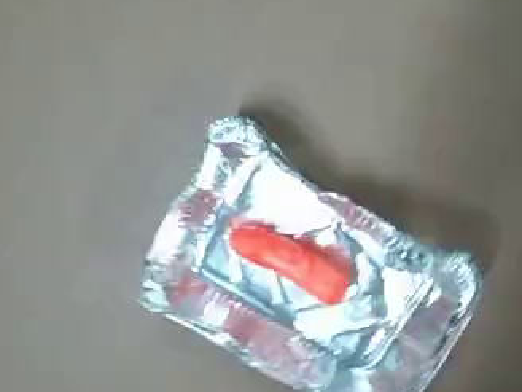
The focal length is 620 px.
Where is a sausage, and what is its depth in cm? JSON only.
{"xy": [292, 258], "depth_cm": 45.3}
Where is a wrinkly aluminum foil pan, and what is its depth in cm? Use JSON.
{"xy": [314, 294], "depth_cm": 46.2}
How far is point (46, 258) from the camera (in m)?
0.479
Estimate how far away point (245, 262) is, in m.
0.456
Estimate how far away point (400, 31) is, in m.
0.435
